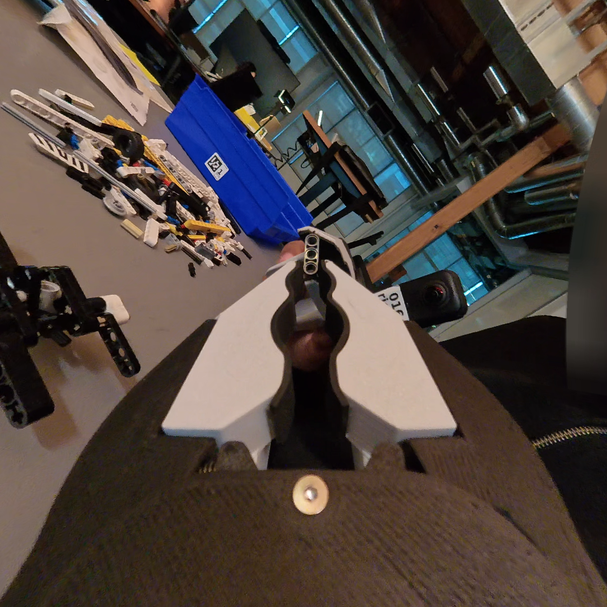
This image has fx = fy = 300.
**Question:** Which one is closer to the lens, the grey table at [74, 242] or pixel [214, 427], in this image?
**Answer:** pixel [214, 427]

**Question:** Now find how far the grey table at [74, 242] is from pixel [503, 232].
**Answer:** 4465 mm

**Question:** please estimate depth for pixel [3, 210]
**Answer:** 170 mm

**Question:** Is pixel [485, 132] in excess of 3000 mm from the lens? Answer yes or no.
**Answer:** yes

**Question:** Distance of pixel [478, 176] from the lens?
**Answer:** 3646 mm

**Question:** If I'm looking through this camera, how far away is pixel [232, 131]?
**Answer:** 509 mm

**Question:** am i right that pixel [503, 232] is further from camera than pixel [131, 8]
Answer yes or no.
**Answer:** yes

